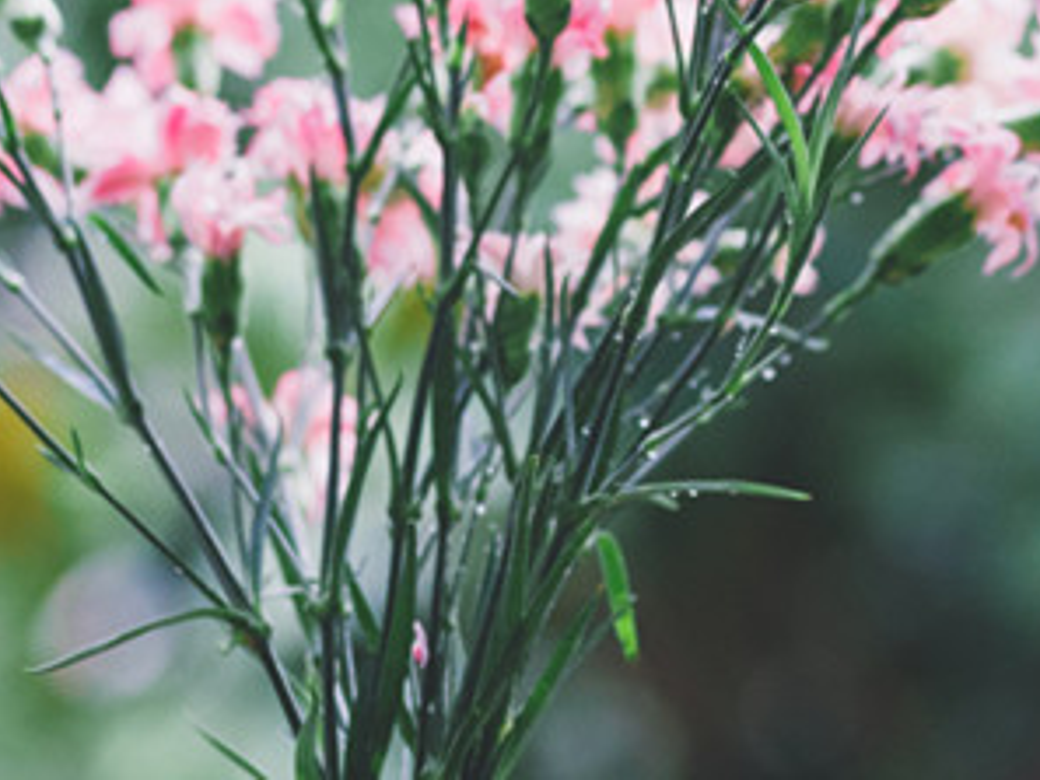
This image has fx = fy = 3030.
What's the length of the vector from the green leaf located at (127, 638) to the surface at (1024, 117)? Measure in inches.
About 7.4 inches.

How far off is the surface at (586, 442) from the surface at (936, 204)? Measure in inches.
About 3.7 inches.

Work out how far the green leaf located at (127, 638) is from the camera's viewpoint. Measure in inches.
About 20.2 inches.

